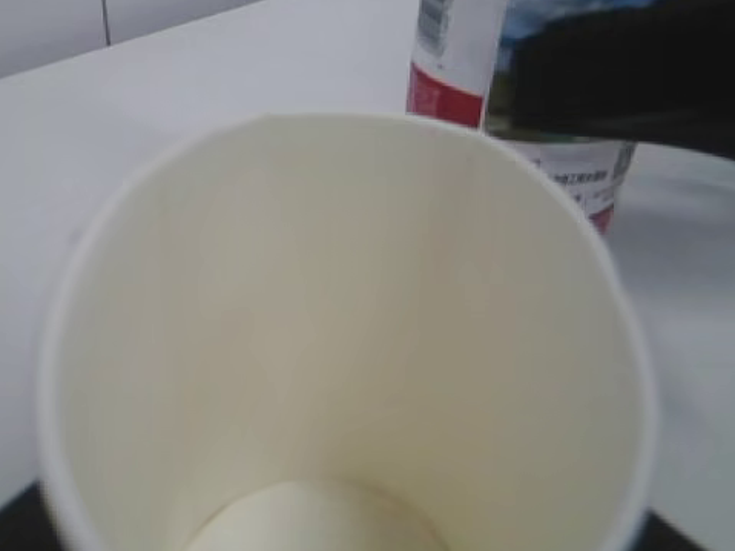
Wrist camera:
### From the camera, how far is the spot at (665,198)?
33.0 centimetres

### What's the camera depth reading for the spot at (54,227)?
27.5 centimetres

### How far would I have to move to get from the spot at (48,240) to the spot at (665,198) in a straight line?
25.1 centimetres

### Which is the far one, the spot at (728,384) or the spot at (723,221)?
The spot at (723,221)

